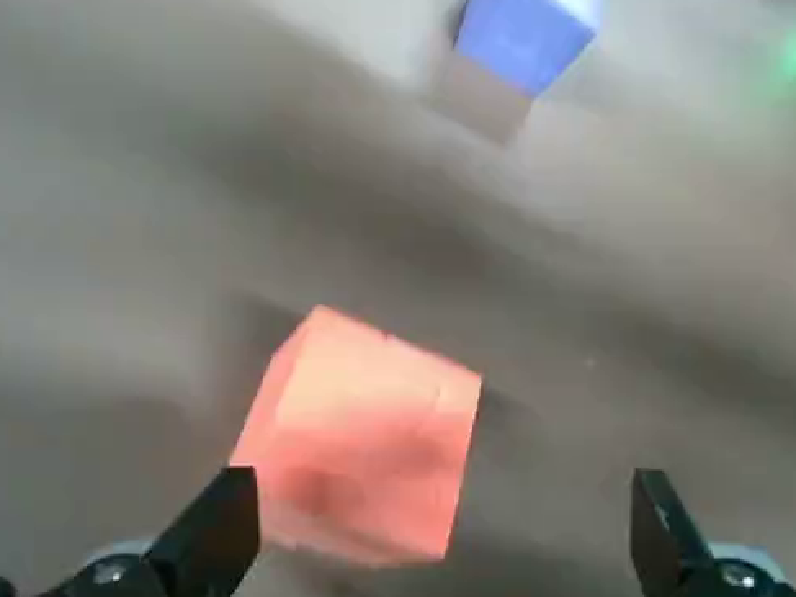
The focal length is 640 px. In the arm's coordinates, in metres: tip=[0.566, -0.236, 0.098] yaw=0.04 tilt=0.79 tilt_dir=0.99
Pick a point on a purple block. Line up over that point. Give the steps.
Purple block: pixel (530, 7)
Going straight down, the gripper lands at: (387, 500)
Offset right in the image ≈ 0.062 m
Offset up in the image ≈ 0.252 m
Image right, in the arm's axes = (cos(yaw), sin(yaw)) = (cos(0.04), sin(0.04)) = (0.999, 0.040)
Image up, in the arm's axes = (-sin(yaw), cos(yaw)) = (-0.040, 0.999)
Move = offset right × image right + offset up × image up = 0.062 × (0.999, 0.040) + 0.252 × (-0.040, 0.999) = (0.052, 0.254) m
Target = tip + move = (0.566, -0.236) + (0.052, 0.254) = (0.618, 0.018) m
Distance to move = √(0.052² + 0.254²) = 0.259 m
Already lined up (within 0.02 m)? 0.259 ≥ 0.02, so no
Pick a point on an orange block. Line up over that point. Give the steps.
Orange block: pixel (365, 427)
Going straight down, the gripper lands at: (387, 500)
Offset right in the image ≈ -0.008 m
Offset up in the image ≈ 0.020 m
Image right, in the arm's axes = (cos(yaw), sin(yaw)) = (cos(0.04), sin(0.04)) = (0.999, 0.040)
Image up, in the arm's axes = (-sin(yaw), cos(yaw)) = (-0.040, 0.999)
Move = offset right × image right + offset up × image up = -0.008 × (0.999, 0.040) + 0.020 × (-0.040, 0.999) = (-0.009, 0.020) m
Target = tip + move = (0.566, -0.236) + (-0.009, 0.020) = (0.557, -0.216) m
Distance to move = √((-0.009)² + 0.020²) = 0.022 m
Already lined up (within 0.02 m)? 0.022 ≥ 0.02, so no
